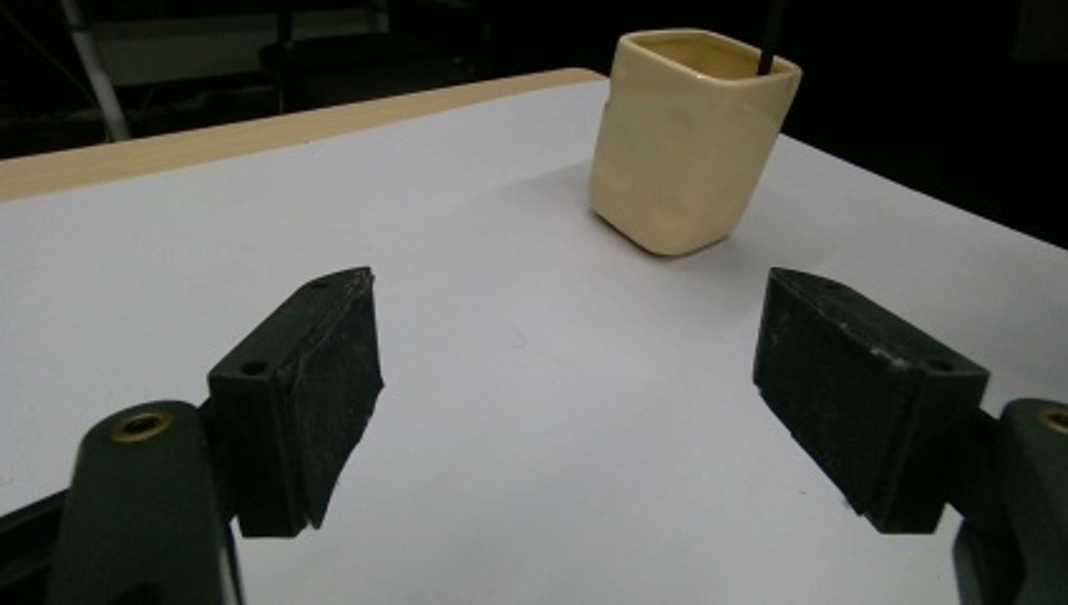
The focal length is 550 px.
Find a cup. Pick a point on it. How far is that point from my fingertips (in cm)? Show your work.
Where the fingertips would meet: pixel (582, 312), depth ≈ 11.2 cm
Cup: pixel (686, 139), depth ≈ 28.8 cm
Forward = object depth − fingertip depth = 28.8 − 11.2 = 17.6 cm
Right of the fingertips ≈ 7.0 cm
Down from the fingertips ≈ -8.8 cm
Total distance = √(forward² + right² + down²) = √(17.6² + 7.0² + (-8.8)²) = 20.9 cm
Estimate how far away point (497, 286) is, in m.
0.304
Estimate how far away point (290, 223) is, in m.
0.328
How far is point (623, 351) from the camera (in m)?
0.275
